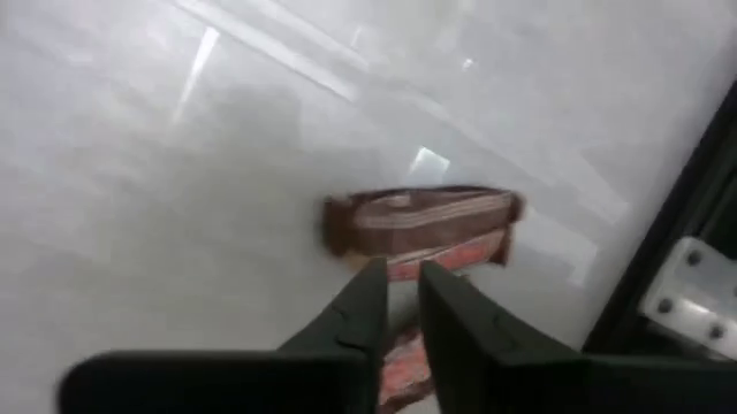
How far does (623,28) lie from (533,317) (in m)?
0.165

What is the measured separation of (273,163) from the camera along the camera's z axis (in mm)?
155

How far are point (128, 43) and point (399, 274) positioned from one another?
0.450 feet

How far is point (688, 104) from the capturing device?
0.217 metres

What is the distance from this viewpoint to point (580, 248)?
0.217 meters

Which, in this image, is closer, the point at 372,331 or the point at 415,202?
the point at 372,331

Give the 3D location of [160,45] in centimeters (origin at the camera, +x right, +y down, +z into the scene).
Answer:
(-7.6, -5.9, 13.4)

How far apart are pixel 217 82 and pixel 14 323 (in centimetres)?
11.9

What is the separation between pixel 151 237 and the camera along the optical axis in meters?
0.147

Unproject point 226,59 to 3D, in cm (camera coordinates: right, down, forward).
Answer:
(-5.5, -5.7, 14.2)

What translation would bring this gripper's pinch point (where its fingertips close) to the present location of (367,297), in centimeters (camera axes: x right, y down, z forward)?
(-1.1, 0.0, -3.0)

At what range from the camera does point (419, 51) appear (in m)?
0.163

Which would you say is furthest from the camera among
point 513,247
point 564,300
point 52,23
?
point 564,300

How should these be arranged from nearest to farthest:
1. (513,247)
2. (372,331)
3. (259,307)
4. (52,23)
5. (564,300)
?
(372,331) < (52,23) < (259,307) < (513,247) < (564,300)

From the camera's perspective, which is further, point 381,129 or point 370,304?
point 381,129

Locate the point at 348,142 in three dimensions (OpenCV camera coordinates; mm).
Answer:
(-9, -29, 163)

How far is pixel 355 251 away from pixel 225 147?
6.9cm

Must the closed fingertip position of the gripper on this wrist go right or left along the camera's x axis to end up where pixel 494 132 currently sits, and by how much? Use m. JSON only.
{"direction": "right", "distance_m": 0.051}

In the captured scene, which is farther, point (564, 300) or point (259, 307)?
point (564, 300)

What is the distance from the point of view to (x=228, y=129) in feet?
0.483

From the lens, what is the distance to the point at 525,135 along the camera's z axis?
18.9 cm

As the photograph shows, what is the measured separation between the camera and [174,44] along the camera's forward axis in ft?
0.445

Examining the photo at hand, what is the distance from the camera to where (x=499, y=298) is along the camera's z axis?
20.7 centimetres

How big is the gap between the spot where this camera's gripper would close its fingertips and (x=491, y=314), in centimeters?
4.0

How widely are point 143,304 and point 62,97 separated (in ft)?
0.271

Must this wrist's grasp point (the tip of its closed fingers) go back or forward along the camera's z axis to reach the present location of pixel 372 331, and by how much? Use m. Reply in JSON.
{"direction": "back", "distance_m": 0.044}

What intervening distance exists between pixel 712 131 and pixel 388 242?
21.8cm
